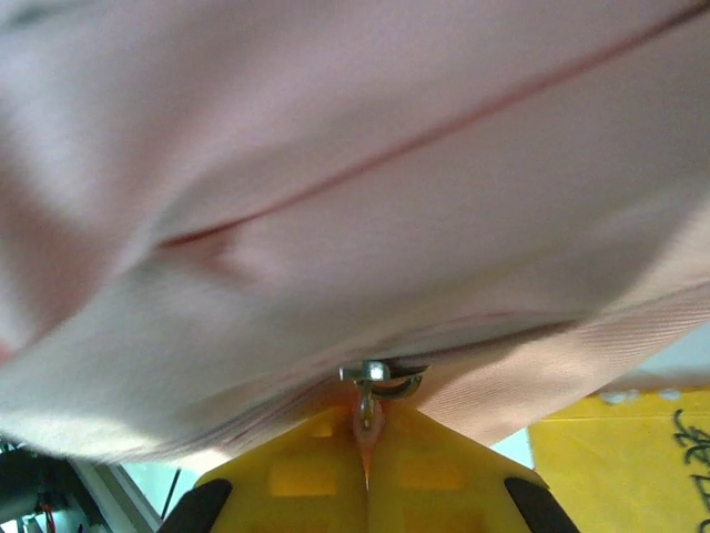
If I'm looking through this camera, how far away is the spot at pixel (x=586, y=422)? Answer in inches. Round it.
Its depth is about 7 inches.

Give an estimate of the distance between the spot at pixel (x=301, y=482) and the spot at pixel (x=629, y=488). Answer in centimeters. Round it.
Somewhere around 15 centimeters.

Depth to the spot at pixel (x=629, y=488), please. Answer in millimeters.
Depth: 159 millimeters.

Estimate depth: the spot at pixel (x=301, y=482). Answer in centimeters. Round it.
It's about 7 centimeters away.

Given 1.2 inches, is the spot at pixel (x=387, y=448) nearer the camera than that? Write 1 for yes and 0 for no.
0

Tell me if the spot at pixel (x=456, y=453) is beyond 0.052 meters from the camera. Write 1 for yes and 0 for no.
1

